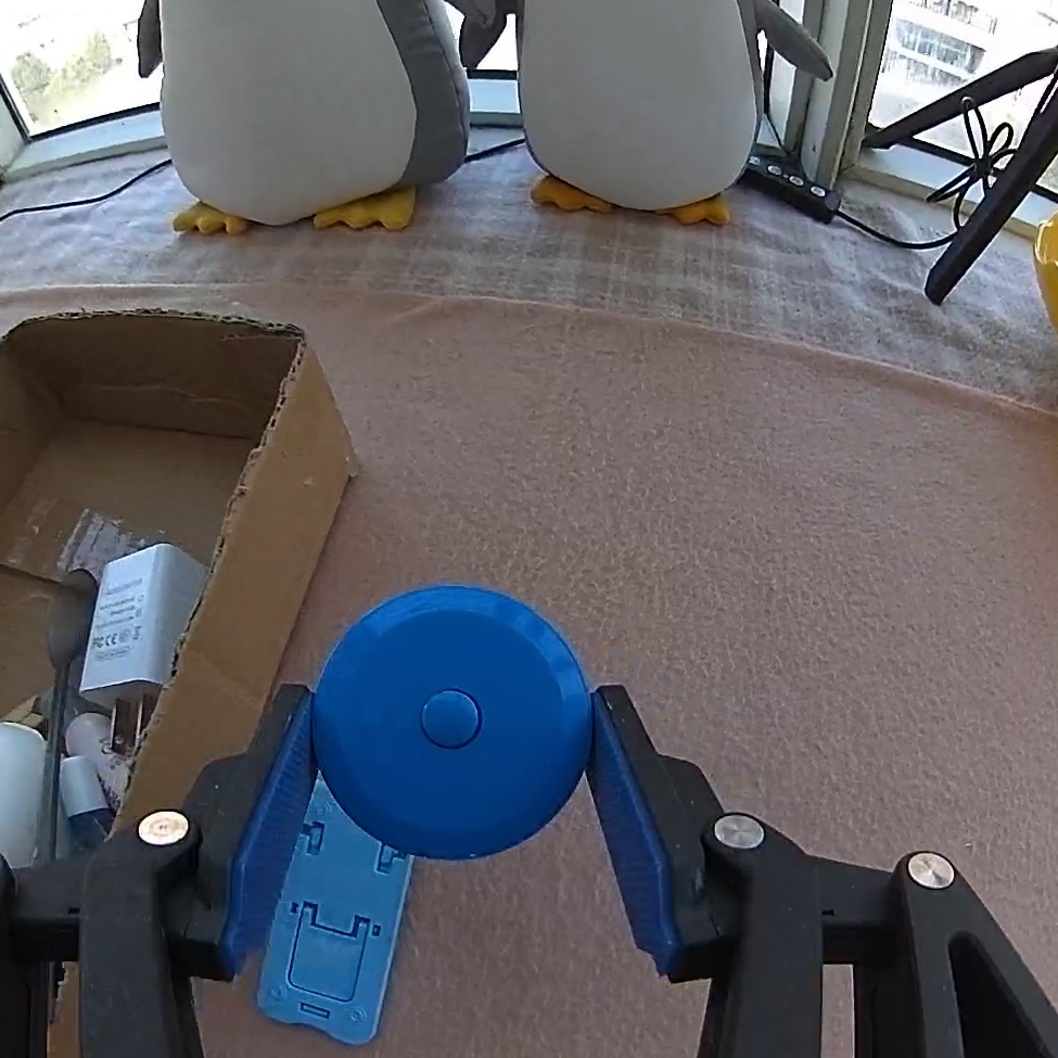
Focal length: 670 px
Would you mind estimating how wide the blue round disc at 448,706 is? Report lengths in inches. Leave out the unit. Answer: 2
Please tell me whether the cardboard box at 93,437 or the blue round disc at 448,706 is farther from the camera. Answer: cardboard box
